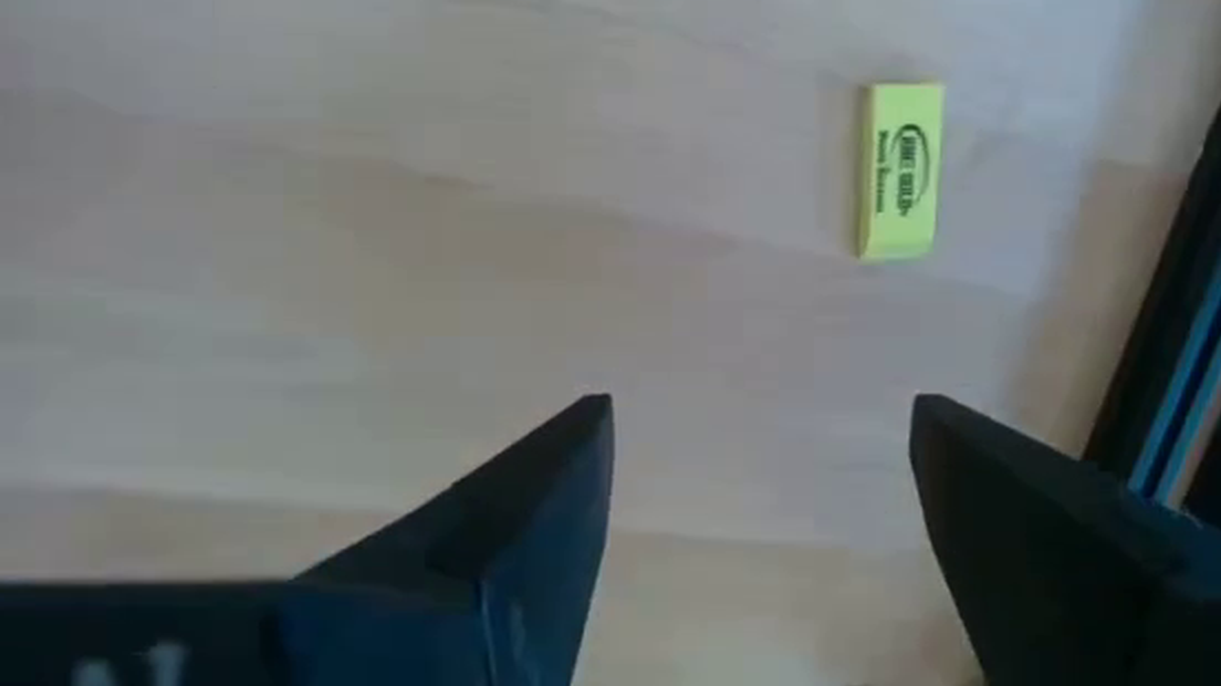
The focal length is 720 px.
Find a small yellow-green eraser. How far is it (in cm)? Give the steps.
Location: (901, 147)
Opposite edges: (897, 256), (904, 84)
Apparent size = sqrt((904 - 897)**2 + (256 - 84)**2) = 172 px
Actual size ~ 4.9 cm
Distance = focal length * actual size / apparent size = 720 * 4.9 / 172 = 20.5 cm
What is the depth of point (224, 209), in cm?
16.9
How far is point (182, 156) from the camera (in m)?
0.164
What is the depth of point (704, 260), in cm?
20.2
